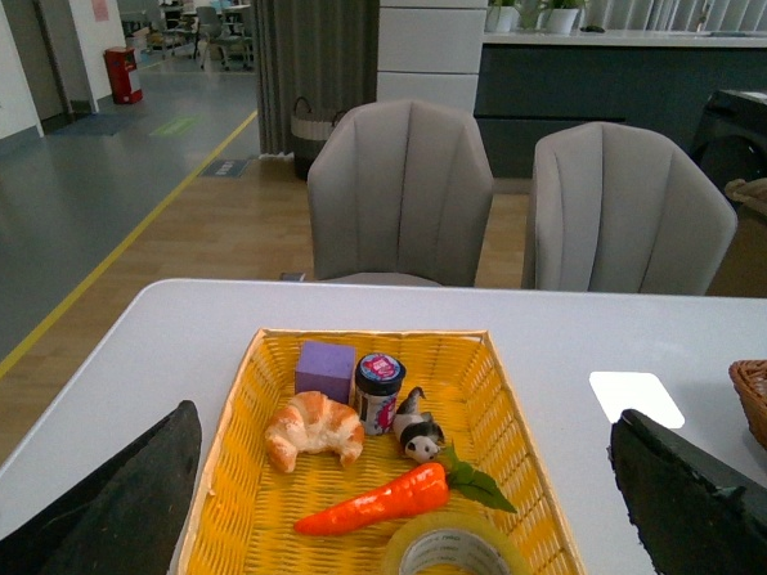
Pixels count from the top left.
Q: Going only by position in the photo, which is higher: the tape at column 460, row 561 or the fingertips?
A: In the photo, the fingertips appear higher than the tape at column 460, row 561.
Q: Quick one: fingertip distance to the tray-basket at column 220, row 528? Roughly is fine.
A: Close to 35 centimetres.
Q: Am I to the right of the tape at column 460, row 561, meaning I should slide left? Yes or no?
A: no
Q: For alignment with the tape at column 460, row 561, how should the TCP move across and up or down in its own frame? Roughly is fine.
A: You'd move 8 centimetres right and 31 centimetres down.
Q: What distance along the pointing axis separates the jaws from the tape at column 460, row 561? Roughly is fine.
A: The tape at column 460, row 561 is 18 centimetres ahead.
